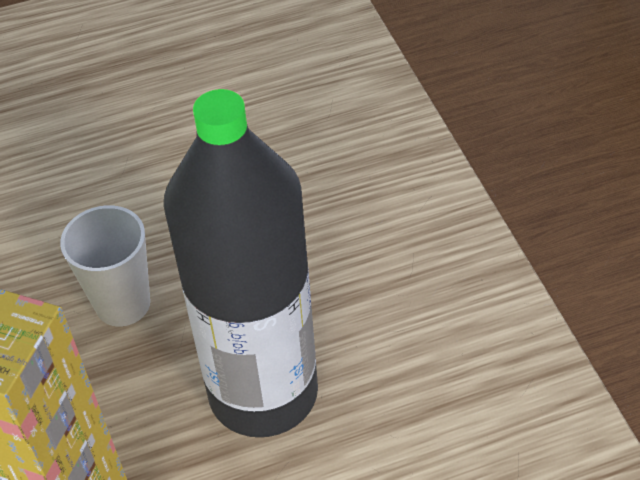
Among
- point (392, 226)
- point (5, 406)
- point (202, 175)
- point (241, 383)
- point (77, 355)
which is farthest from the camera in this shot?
point (392, 226)

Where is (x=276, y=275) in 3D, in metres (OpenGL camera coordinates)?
(-0.028, -0.023, -0.719)

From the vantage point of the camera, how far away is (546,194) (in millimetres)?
2057

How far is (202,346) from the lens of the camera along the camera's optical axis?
2.608 feet

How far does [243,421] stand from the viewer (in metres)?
0.850

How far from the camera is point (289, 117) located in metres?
1.083

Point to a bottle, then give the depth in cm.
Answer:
(244, 271), 70.3 cm

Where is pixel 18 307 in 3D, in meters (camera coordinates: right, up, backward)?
(-0.158, -0.035, -0.590)

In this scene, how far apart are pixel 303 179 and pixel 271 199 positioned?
349 mm

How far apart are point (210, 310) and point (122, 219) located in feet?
0.643

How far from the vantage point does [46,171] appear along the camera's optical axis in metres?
1.052

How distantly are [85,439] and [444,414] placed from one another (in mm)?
315

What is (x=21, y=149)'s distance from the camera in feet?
3.515

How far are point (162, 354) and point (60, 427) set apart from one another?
0.293 meters

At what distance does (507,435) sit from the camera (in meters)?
0.858

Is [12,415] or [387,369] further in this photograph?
[387,369]

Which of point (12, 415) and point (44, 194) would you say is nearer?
point (12, 415)

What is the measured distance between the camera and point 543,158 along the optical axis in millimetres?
2113
